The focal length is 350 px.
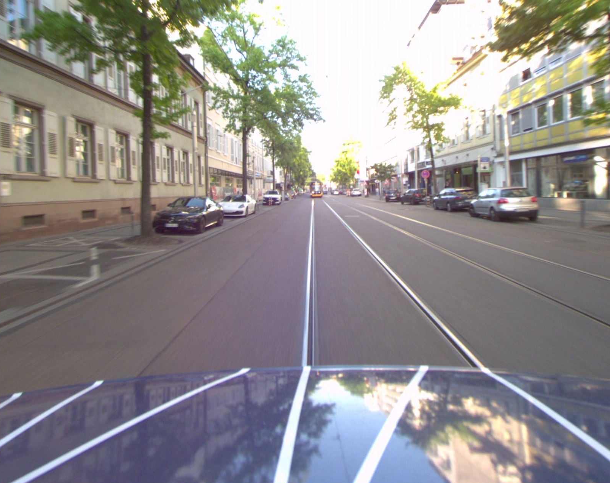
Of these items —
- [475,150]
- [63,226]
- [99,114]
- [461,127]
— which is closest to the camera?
[63,226]

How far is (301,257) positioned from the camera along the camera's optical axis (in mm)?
8738

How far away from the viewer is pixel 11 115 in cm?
1055

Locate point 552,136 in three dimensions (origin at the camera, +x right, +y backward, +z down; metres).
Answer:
(13.91, -18.67, -5.93)

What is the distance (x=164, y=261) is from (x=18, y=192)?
20.5 ft

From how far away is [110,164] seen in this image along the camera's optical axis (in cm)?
1589

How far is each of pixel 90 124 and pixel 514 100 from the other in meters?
24.6

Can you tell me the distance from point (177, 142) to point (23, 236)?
549 inches

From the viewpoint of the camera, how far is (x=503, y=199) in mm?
14199

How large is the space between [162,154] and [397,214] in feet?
49.0

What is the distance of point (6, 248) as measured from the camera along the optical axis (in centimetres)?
1057

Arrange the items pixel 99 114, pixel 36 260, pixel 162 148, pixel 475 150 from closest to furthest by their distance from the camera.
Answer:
1. pixel 36 260
2. pixel 99 114
3. pixel 162 148
4. pixel 475 150

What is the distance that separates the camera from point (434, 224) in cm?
1478

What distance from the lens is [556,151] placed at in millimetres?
18221

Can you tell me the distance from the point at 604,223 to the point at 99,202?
20.6 metres

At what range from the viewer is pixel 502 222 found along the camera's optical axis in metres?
15.4

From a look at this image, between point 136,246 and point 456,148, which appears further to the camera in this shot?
point 456,148

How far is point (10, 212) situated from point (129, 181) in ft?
23.9

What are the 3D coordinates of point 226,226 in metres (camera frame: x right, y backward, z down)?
(-3.82, -17.15, -0.82)

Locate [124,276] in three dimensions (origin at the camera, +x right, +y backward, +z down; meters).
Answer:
(-3.88, -7.68, 0.70)

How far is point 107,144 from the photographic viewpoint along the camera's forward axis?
15.6 m

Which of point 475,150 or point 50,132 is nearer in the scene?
point 50,132

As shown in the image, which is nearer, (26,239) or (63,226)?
(26,239)
